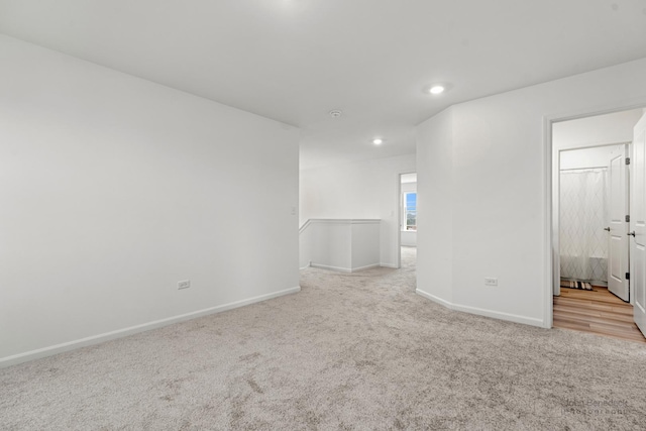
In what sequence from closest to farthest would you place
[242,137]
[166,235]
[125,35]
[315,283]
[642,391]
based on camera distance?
1. [642,391]
2. [125,35]
3. [166,235]
4. [242,137]
5. [315,283]

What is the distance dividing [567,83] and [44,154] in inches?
184

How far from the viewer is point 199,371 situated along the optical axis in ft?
6.93

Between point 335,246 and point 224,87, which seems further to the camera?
point 335,246

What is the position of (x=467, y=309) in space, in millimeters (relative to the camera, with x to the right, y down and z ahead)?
(1658, 1074, 3400)

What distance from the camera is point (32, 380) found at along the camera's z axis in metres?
2.03

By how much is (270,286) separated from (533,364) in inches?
116

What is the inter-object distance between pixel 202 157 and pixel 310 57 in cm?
166

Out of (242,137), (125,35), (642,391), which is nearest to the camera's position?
(642,391)

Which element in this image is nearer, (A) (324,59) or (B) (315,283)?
(A) (324,59)

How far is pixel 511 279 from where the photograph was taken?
3156mm

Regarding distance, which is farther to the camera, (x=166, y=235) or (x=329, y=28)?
(x=166, y=235)

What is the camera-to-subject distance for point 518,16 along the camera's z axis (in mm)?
1998

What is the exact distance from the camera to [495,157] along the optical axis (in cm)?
325

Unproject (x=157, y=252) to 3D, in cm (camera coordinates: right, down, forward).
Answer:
(-166, 38, 299)

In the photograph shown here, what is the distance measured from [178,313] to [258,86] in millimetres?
2522

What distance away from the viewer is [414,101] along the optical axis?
3.46 m

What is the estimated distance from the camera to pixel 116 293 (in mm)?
2723

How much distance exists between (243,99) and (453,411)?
3414 millimetres

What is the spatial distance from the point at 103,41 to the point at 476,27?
9.22 feet

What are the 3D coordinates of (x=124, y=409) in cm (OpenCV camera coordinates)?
(-114, 111, 171)

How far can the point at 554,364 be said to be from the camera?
2.20 m

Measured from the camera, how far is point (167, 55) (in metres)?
2.49
